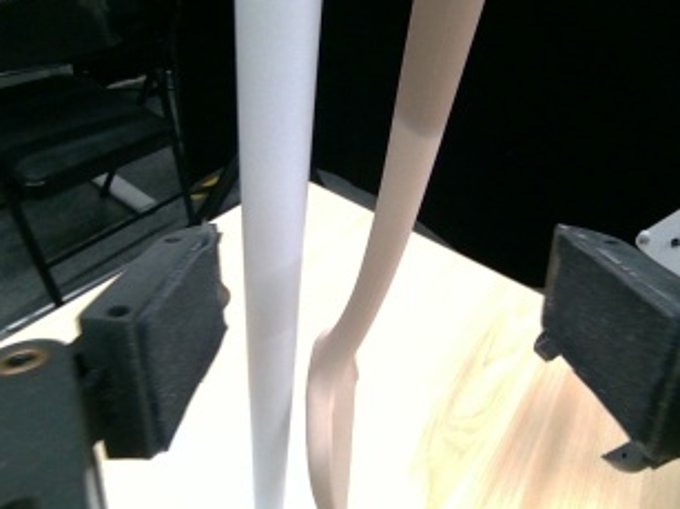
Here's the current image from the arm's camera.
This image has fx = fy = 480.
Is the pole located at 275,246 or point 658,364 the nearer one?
point 658,364

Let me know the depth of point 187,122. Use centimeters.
145.0 centimeters

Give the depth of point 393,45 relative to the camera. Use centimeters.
128.2 centimeters

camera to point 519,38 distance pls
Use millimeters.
1076 millimeters

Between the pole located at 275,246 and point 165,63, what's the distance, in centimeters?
119.6 centimeters

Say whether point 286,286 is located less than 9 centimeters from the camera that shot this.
no

